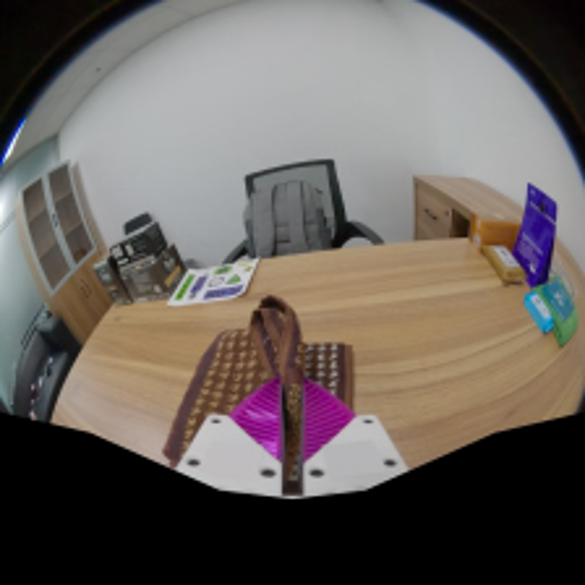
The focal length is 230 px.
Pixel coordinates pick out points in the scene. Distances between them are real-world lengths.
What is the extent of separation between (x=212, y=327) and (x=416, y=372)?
312 mm

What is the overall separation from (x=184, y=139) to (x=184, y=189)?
0.388 metres

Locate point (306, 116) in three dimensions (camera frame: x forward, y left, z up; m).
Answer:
(1.100, -0.087, 1.085)

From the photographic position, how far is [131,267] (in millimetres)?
427

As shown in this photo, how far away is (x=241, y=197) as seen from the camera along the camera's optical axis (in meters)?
1.453

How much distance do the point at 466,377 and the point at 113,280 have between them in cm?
72.2

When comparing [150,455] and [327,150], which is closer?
[150,455]

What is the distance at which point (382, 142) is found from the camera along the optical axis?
1.149 metres

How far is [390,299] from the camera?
0.329 meters

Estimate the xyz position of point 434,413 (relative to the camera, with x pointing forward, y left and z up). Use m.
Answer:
(0.177, -0.148, -0.127)

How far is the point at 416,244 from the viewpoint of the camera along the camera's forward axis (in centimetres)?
43.8

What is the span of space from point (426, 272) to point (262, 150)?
1.326 m

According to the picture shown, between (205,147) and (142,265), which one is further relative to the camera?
(205,147)

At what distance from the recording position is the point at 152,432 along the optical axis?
0.701 ft

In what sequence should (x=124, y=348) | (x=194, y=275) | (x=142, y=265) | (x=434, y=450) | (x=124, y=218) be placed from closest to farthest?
(x=434, y=450), (x=124, y=348), (x=142, y=265), (x=194, y=275), (x=124, y=218)

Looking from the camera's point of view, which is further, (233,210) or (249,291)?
(233,210)

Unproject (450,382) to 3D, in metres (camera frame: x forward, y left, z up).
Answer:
(0.197, -0.179, -0.103)

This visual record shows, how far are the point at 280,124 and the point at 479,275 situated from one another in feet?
4.512

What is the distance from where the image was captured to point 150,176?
134.1 centimetres

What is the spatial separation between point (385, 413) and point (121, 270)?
58.6 cm

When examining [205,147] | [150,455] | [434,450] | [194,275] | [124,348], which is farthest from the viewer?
[205,147]

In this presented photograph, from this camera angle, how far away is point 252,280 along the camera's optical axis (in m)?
0.453

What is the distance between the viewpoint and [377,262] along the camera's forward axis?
41.3cm
